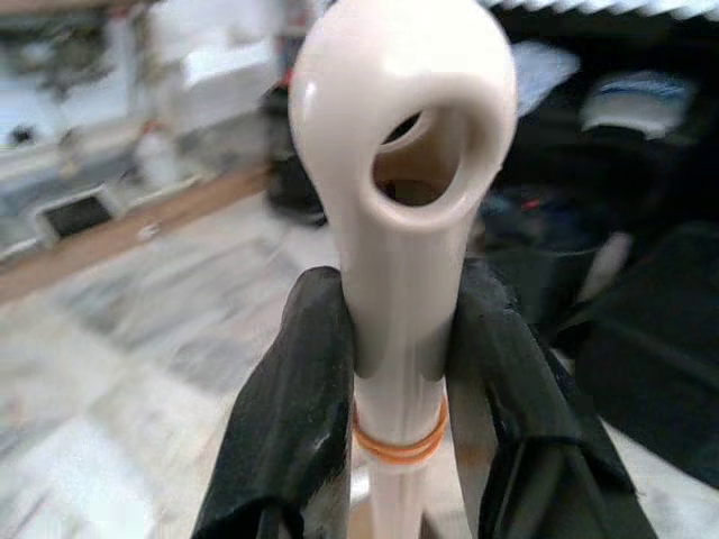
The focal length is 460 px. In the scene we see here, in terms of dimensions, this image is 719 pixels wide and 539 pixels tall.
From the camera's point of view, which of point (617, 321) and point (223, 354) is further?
point (223, 354)

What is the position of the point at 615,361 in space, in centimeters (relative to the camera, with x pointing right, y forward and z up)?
(46.3, 83.9, -16.8)

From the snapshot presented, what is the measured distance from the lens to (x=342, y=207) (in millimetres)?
70

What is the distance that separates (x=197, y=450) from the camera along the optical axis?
913 millimetres

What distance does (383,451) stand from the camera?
4.22 inches

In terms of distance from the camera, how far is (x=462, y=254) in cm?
7.4

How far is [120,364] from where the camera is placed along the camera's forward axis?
1.10 meters

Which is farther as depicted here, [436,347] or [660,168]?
[660,168]

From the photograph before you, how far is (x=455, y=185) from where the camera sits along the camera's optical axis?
0.06 metres

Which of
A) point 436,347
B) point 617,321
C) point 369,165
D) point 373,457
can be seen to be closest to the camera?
point 369,165

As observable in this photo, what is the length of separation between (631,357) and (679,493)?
10.47 inches

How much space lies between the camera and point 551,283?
956 mm

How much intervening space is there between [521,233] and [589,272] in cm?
18.1

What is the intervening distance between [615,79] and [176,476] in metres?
1.21

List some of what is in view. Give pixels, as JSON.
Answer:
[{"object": "broom handle", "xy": [400, 202]}]

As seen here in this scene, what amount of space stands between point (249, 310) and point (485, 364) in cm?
119.2

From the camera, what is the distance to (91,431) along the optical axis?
0.96 m

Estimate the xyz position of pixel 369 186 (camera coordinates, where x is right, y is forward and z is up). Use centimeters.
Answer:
(0.1, 6.3, 1.1)
